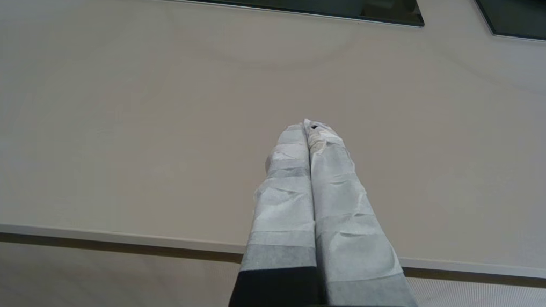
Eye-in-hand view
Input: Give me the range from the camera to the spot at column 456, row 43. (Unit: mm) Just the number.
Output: 368
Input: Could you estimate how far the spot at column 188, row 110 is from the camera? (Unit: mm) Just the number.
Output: 292
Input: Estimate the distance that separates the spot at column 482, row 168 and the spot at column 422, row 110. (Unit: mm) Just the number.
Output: 70
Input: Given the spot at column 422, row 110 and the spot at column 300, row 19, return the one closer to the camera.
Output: spot at column 422, row 110
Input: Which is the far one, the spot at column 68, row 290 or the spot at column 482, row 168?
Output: spot at column 482, row 168
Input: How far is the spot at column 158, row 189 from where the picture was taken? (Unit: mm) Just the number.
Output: 247
